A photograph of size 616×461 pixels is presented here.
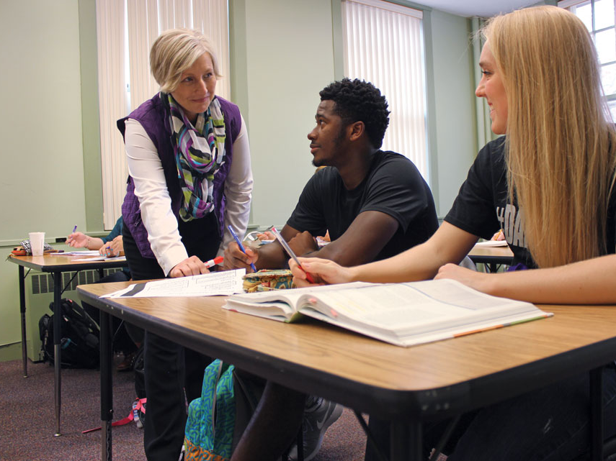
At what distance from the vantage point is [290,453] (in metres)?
1.70

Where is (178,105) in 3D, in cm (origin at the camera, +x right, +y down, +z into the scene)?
(-42, -40, 169)

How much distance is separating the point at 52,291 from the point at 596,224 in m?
3.56

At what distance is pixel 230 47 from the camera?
4.66 metres

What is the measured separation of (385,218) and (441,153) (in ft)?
15.9

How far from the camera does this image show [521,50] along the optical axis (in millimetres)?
993

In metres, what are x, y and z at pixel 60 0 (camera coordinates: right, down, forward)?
(-1.82, -1.70, 3.90)

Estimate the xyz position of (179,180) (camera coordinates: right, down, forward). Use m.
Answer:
(-0.42, -0.16, 1.71)

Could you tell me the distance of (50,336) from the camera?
11.2 ft

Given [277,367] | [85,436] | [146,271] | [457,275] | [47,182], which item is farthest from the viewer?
[47,182]

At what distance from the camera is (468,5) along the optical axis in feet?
19.6

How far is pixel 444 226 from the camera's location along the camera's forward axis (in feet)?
4.05

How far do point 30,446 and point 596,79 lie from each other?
2.28 metres

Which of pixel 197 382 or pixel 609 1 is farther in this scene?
pixel 609 1

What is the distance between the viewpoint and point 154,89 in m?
4.28

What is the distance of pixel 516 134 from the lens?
1000 mm

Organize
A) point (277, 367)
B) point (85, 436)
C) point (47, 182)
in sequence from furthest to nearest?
point (47, 182) → point (85, 436) → point (277, 367)

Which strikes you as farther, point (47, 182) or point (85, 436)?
point (47, 182)

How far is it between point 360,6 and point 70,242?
3.78 m

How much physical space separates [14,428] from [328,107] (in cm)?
192

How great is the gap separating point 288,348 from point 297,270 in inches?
21.0

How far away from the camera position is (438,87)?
6.05 metres

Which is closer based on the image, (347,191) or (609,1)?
(347,191)
